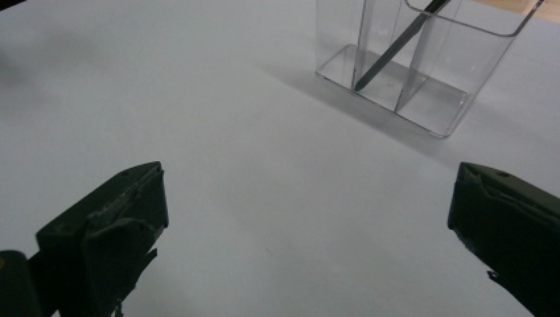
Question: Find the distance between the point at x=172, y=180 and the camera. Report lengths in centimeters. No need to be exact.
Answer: about 22 centimeters

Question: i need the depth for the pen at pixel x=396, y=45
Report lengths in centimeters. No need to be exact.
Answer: about 19 centimeters

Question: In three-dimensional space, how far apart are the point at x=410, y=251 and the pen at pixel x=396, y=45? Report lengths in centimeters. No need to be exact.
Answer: about 13 centimeters

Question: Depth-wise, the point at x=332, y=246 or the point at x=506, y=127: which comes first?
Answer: the point at x=332, y=246

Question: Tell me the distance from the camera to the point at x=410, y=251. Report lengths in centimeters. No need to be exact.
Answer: about 17 centimeters

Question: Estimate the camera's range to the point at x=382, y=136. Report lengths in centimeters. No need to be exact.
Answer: about 22 centimeters

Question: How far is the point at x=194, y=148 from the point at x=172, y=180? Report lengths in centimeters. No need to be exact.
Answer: about 3 centimeters

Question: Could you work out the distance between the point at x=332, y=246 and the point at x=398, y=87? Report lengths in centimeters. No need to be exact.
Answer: about 12 centimeters

